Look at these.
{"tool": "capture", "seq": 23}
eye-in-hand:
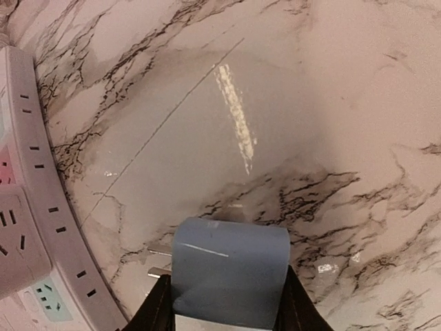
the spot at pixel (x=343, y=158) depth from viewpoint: 98 mm
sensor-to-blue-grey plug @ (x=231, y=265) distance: 77 mm
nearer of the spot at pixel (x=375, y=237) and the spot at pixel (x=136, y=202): The spot at pixel (x=375, y=237)
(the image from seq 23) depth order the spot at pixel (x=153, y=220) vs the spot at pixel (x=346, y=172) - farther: The spot at pixel (x=153, y=220)
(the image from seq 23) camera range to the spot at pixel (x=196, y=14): 114 mm
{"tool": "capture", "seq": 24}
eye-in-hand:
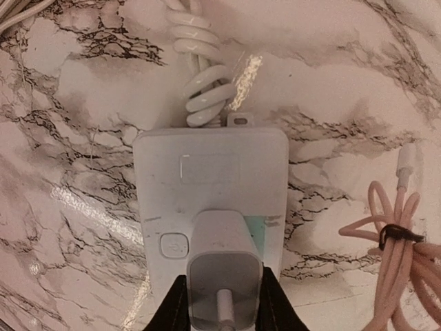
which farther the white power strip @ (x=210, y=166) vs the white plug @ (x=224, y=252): The white power strip
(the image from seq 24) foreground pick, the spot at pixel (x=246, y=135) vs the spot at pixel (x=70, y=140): The spot at pixel (x=246, y=135)
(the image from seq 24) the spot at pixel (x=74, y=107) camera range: 141 mm
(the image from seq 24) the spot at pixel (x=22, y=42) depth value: 133 mm
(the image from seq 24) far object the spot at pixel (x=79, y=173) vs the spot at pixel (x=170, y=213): The spot at pixel (x=79, y=173)
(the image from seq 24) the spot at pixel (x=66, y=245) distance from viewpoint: 160 mm
